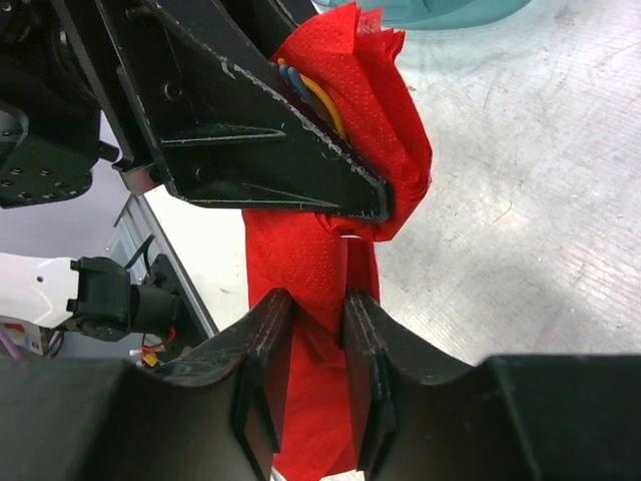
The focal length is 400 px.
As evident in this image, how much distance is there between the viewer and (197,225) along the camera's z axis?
1.854 ft

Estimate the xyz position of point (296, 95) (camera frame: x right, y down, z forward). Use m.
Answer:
(-0.006, -0.039, 0.108)

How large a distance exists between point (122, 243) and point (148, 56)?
26.27 inches

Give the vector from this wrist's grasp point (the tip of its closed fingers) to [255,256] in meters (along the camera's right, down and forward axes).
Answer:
(-0.021, -0.012, 0.003)

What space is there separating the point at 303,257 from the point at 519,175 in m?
0.235

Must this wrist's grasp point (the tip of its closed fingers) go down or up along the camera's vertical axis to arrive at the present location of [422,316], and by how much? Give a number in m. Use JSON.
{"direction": "down", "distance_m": 0.044}

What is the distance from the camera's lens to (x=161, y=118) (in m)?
0.131

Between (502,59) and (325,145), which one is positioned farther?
(502,59)

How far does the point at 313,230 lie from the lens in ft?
0.411

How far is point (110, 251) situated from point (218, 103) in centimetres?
71.6

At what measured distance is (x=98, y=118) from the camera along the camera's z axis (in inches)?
9.04

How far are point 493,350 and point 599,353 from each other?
63mm

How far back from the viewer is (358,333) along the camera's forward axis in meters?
0.101

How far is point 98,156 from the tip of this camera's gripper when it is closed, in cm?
15.8

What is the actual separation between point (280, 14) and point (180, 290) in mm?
476

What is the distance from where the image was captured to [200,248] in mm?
548

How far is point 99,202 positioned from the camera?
710mm

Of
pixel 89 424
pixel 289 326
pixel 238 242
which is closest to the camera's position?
pixel 89 424

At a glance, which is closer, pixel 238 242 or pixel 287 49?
pixel 287 49

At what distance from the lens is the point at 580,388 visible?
3.2 cm

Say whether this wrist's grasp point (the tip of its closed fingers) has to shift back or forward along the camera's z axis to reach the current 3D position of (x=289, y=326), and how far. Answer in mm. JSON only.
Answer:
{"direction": "back", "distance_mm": 18}

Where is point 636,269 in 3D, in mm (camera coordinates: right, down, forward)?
(195, 18, 239)

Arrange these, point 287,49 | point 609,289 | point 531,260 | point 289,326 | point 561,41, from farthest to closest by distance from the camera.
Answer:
point 561,41
point 531,260
point 609,289
point 289,326
point 287,49

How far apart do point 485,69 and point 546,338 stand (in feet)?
0.733

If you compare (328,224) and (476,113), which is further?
(476,113)

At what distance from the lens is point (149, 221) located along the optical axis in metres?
0.661

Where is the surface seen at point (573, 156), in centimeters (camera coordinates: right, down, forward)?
(18.0, -5.8, 27.5)
